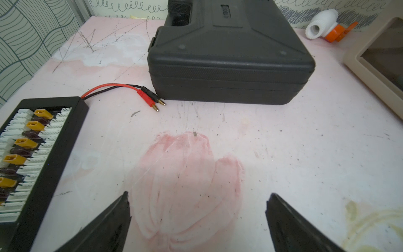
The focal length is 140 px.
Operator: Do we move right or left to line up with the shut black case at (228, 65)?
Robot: right
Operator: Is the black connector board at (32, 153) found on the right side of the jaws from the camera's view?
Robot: no
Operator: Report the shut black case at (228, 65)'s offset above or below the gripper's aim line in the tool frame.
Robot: 7.1 centimetres up
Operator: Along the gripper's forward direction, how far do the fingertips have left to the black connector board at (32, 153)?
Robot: 4.5 centimetres
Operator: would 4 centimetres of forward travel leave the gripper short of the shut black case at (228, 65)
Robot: yes
